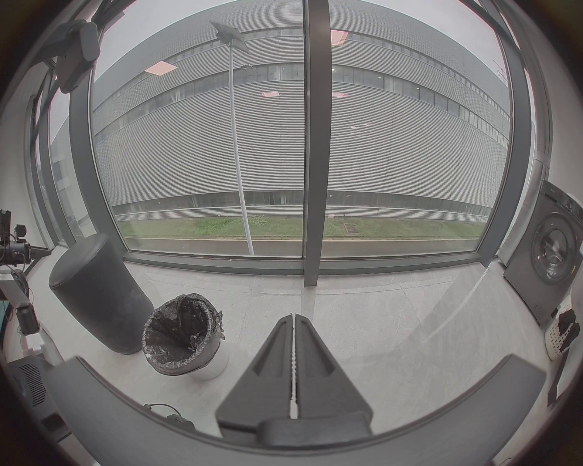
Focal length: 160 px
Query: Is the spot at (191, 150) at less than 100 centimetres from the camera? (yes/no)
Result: Yes
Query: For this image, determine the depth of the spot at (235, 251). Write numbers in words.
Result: Eighty-nine centimetres
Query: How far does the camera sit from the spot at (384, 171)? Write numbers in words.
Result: Sixty-two centimetres
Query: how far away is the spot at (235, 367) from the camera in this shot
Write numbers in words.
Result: Forty-four centimetres
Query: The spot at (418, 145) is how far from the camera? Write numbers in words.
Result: Fifty-four centimetres
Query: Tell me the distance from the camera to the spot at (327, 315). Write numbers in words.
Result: Sixty-two centimetres
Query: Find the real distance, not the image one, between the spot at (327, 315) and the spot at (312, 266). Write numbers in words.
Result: Twenty-three centimetres
